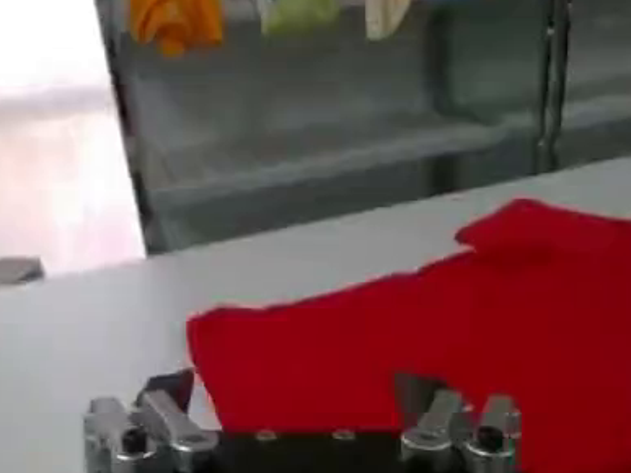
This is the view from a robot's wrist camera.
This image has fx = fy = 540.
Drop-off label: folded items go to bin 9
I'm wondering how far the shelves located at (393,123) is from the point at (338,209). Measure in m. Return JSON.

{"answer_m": 0.3}

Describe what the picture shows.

A gripper is over a red cloth on a white table, with grey shelving and a few colourful items hanging in the background.

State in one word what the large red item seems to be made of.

Fabric

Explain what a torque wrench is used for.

A torque wrench is used to tighten bolts or nuts to a specific torque.

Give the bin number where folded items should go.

Folded items should go to bin 9.

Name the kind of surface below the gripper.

A white tabletop

